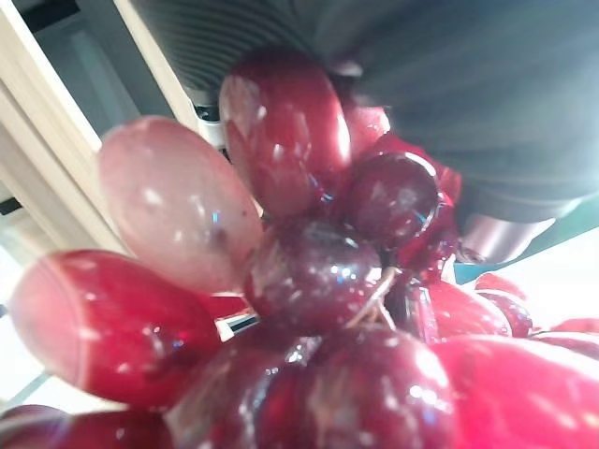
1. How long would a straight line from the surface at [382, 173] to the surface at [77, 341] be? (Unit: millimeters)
89 millimeters
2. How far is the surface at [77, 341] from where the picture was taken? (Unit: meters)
0.069 meters
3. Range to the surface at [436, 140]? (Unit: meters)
0.068 meters
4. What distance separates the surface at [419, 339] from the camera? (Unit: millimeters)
94 millimeters
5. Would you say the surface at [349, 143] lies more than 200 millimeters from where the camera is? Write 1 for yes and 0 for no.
0
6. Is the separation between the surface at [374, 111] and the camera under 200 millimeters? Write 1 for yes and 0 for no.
1
